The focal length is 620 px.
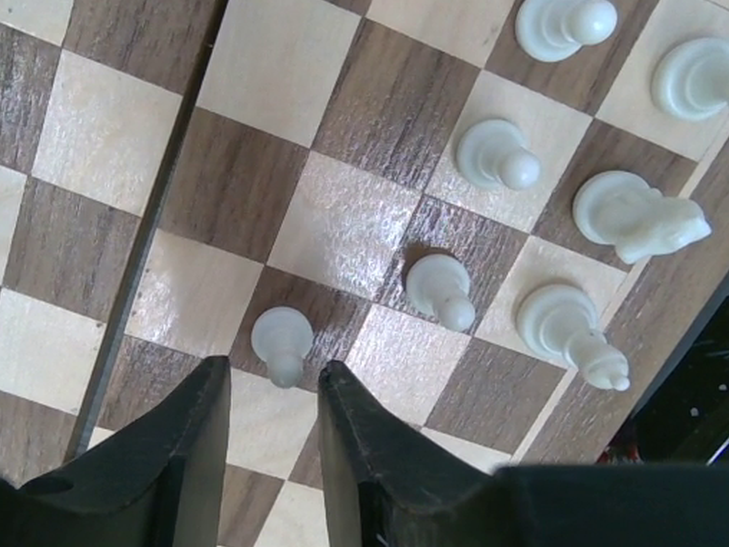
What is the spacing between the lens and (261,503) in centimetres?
18.1

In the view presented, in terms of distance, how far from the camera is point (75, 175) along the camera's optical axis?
140mm

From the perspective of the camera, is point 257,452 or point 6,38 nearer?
point 6,38

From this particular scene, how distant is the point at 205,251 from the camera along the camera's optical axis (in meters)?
0.15

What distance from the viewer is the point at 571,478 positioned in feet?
0.12

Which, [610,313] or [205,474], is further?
[610,313]

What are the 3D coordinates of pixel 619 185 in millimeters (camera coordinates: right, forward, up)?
(58, 154, 20)

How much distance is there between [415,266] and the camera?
0.16 meters

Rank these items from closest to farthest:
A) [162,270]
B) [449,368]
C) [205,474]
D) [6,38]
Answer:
[205,474] → [6,38] → [162,270] → [449,368]

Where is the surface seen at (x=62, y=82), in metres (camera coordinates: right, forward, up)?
(-0.068, 0.133, 0.043)

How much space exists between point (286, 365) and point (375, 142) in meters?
0.06

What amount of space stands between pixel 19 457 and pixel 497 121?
6.16 inches

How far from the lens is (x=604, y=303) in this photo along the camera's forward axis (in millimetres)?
173

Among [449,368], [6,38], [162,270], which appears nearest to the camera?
[6,38]

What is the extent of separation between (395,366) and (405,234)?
0.123 ft

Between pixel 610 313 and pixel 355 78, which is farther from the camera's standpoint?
pixel 610 313

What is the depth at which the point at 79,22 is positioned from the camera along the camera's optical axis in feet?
0.42

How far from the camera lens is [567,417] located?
18.5 centimetres

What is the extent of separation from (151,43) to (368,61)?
48 millimetres

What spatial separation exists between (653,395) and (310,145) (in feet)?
0.43

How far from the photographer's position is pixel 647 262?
0.17 metres

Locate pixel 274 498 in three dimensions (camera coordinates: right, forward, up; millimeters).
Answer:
(-27, 181, -67)
